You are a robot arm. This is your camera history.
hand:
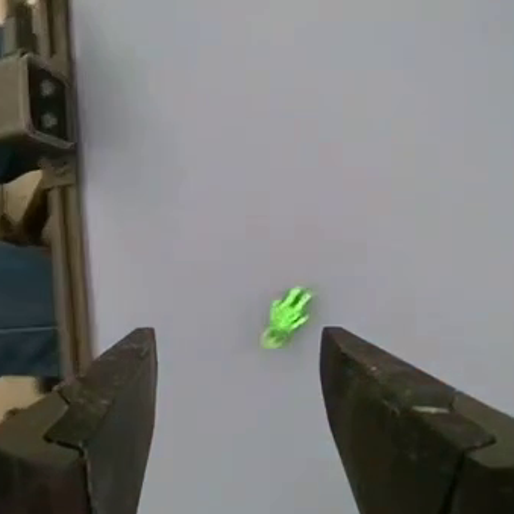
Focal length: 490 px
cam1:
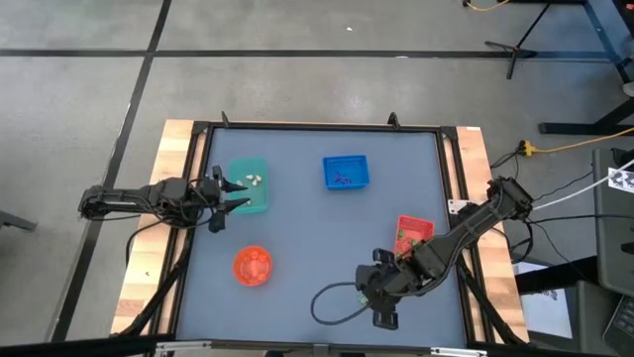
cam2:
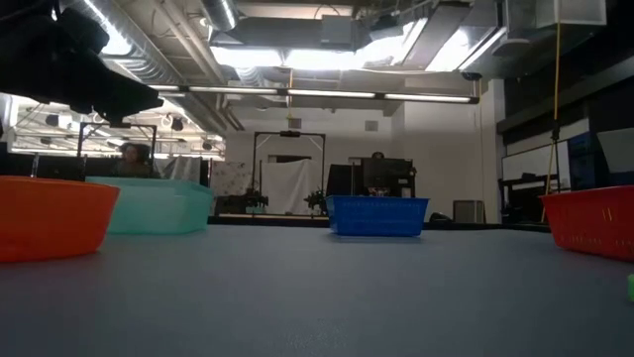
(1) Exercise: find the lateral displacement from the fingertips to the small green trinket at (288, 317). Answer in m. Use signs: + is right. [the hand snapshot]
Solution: 0.039
